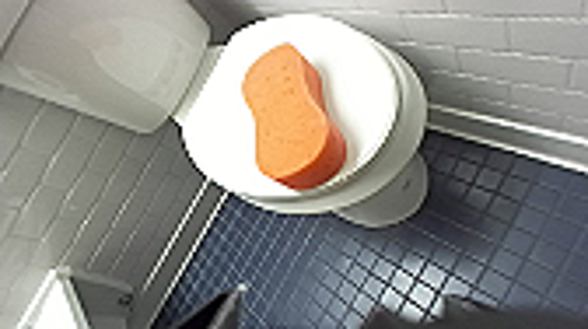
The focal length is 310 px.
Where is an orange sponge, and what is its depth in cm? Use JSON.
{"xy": [302, 148], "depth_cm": 39.1}
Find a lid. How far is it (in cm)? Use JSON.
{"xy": [358, 89], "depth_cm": 45.2}
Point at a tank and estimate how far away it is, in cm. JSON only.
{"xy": [103, 54], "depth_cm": 64.2}
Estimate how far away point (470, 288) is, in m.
0.652
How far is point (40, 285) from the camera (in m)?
0.897
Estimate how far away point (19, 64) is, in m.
0.578
